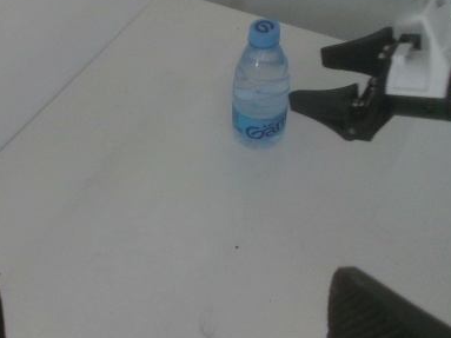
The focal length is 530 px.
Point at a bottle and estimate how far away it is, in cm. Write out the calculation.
Pixel: (262, 81)
Edge pixels: (233, 80), (289, 80)
Apparent size = 289 - 233 = 56 px
Actual size: about 6.0 cm
Distance from the camera = focal length * actual size / apparent size = 530 * 6.0 / 56 = 56.8 cm
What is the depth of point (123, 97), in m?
0.758
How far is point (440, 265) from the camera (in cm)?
54.6
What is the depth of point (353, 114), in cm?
48.7
